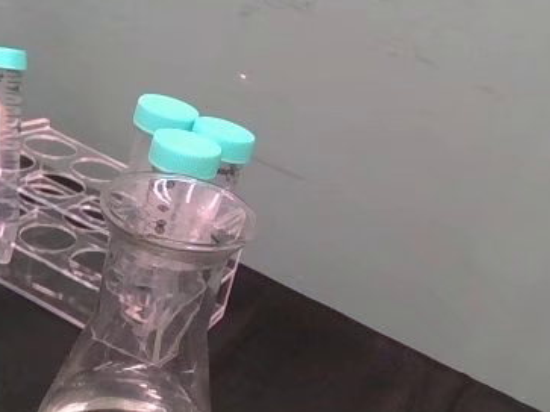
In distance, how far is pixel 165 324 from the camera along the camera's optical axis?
6.93 inches

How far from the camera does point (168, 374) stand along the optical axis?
182 mm

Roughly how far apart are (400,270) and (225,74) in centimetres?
31.1

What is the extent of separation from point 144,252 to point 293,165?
55.8cm

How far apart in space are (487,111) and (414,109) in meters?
0.08

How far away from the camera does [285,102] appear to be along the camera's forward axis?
696 mm

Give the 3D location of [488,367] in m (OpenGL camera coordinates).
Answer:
(0.256, -0.194, -0.692)

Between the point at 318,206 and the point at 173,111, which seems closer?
the point at 173,111

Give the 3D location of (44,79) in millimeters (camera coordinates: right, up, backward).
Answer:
(-308, 169, -828)

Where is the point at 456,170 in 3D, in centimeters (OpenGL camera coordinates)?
(19.8, 3.9, -63.9)

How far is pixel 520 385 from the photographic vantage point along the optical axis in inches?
26.84

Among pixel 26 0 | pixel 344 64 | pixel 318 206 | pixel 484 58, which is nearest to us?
pixel 484 58

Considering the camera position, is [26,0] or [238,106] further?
[26,0]

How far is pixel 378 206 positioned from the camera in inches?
27.09

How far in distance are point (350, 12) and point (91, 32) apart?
13.39 inches

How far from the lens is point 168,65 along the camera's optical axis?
744 mm

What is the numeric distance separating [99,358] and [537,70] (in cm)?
53.8

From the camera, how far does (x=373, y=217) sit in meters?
0.69

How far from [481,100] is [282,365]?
1.262 ft

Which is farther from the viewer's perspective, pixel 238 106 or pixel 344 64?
pixel 238 106

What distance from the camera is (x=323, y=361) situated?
373 mm

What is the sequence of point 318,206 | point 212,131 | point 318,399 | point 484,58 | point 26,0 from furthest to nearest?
point 26,0, point 318,206, point 484,58, point 318,399, point 212,131

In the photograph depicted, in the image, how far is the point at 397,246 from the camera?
69.3cm
